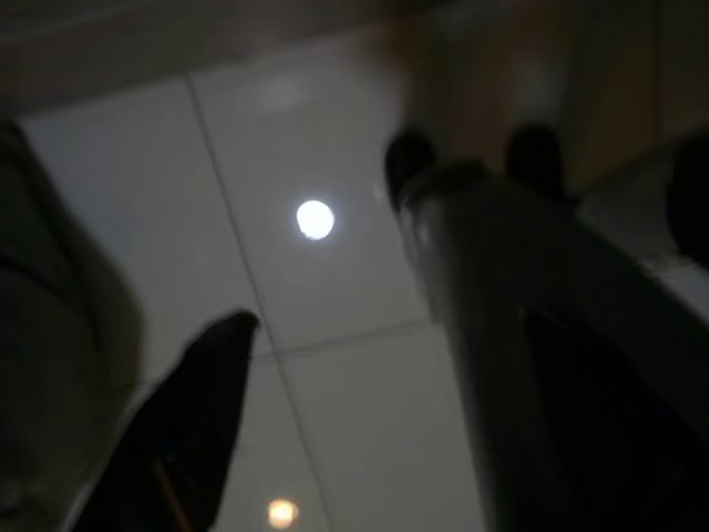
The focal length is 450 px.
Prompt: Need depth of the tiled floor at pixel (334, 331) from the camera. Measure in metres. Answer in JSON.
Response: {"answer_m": 0.663}

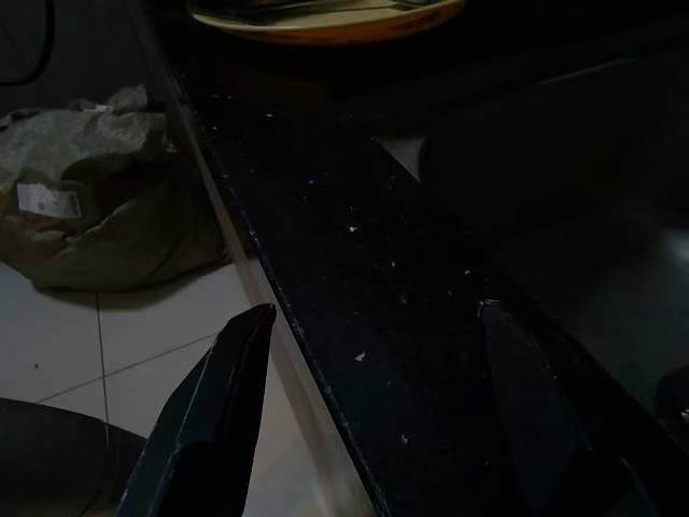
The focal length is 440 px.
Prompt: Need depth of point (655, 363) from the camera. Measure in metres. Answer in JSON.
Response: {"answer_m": 0.369}

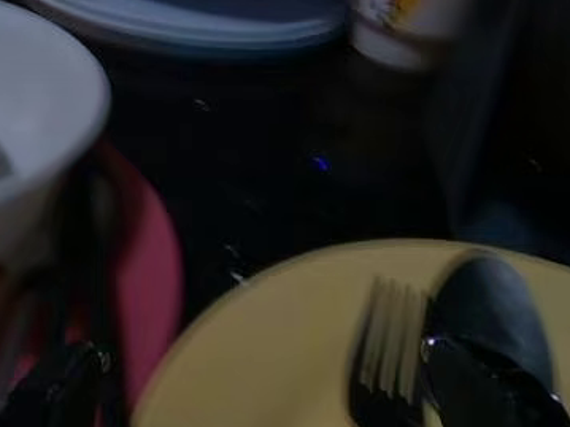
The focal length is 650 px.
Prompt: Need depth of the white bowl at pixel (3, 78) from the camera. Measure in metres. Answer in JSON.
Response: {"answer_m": 0.205}

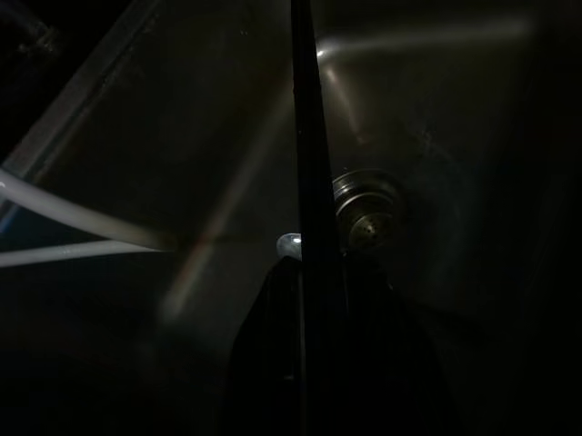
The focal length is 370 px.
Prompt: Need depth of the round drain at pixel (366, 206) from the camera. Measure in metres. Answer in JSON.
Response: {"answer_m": 0.376}

